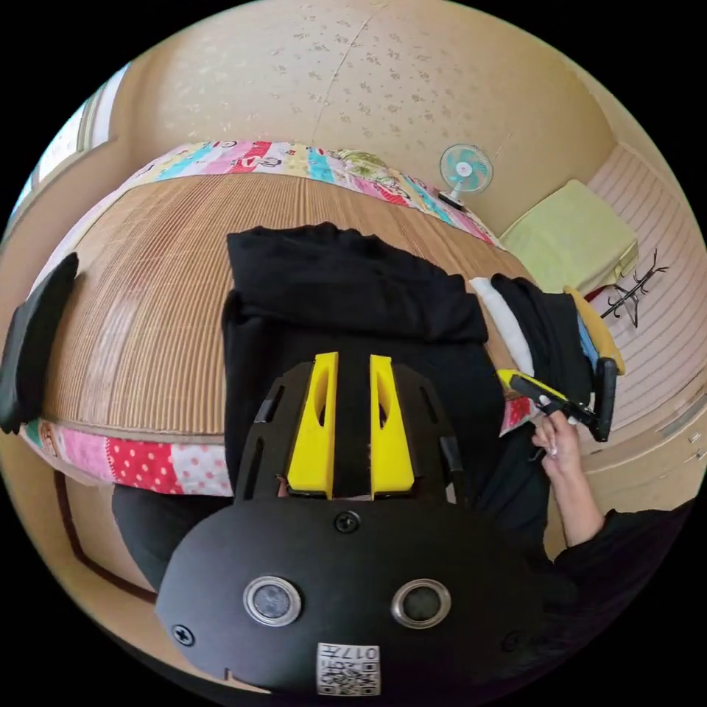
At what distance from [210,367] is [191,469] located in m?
0.12

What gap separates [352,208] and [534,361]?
66.4 cm

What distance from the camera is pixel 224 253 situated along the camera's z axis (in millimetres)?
295

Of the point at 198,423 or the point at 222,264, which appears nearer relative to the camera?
the point at 198,423

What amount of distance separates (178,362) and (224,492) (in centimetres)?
16.0

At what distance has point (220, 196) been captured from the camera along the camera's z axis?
0.38 m

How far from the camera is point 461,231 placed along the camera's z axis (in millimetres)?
816

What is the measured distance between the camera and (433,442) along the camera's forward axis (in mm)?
75

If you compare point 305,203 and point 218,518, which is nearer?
point 218,518

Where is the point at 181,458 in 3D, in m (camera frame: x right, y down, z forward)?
(-0.185, 0.102, 0.160)

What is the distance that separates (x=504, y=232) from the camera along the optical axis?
5.170ft

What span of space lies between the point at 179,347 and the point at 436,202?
1410 mm

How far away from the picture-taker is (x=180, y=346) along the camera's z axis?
0.20 meters

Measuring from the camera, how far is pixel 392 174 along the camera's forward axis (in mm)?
912

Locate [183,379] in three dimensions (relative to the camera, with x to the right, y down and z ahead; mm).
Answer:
(-200, 21, 191)

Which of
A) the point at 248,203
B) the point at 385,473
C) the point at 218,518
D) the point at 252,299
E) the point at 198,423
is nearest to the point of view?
the point at 218,518

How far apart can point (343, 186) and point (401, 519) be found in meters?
0.92

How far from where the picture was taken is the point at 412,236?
0.57 metres

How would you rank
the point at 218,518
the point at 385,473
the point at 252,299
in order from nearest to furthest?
the point at 218,518 → the point at 385,473 → the point at 252,299

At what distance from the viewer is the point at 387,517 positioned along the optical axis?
0.05 meters

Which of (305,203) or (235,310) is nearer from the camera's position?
(235,310)

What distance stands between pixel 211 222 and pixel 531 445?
0.85 m

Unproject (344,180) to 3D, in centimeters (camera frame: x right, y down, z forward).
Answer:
(-5.0, -77.2, 68.8)
